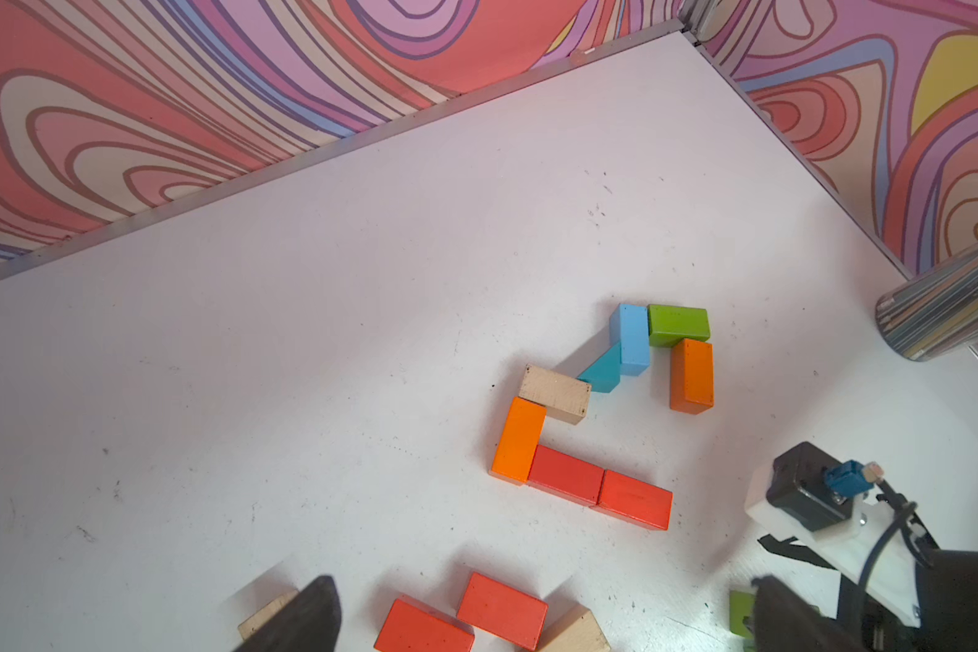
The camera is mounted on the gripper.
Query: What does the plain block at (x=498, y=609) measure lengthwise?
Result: Estimated 5.9cm.
